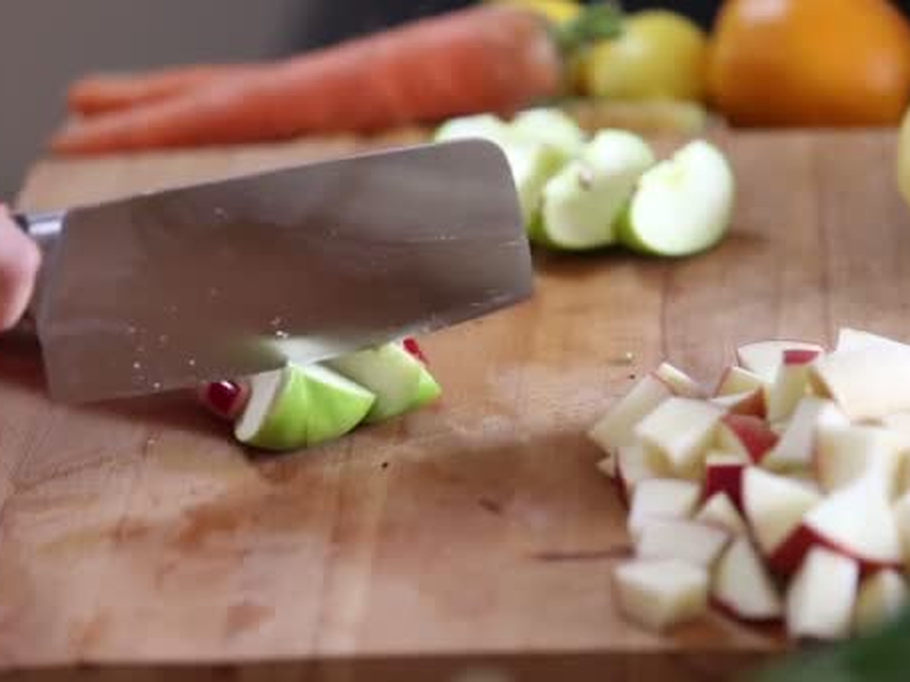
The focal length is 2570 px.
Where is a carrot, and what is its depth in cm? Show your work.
Pixel: (144, 86)
Edge pixels: (68, 100), (262, 66)
Apparent size = √((262 - 68)² + (100 - 66)²) = 197 px
True size ≈ 9.9 cm
Depth = focal length × true size / apparent size = 2570 × 9.9 / 197 = 129.2 cm
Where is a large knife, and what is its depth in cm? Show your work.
Pixel: (274, 268)
Edge pixels: (34, 320), (521, 216)
Apparent size = √((521 - 34)² + (320 - 216)²) = 498 px
True size ≈ 18.5 cm
Depth = focal length × true size / apparent size = 2570 × 18.5 / 498 = 95.5 cm
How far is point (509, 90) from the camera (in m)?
1.234
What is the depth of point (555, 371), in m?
0.980
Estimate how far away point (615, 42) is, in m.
1.251
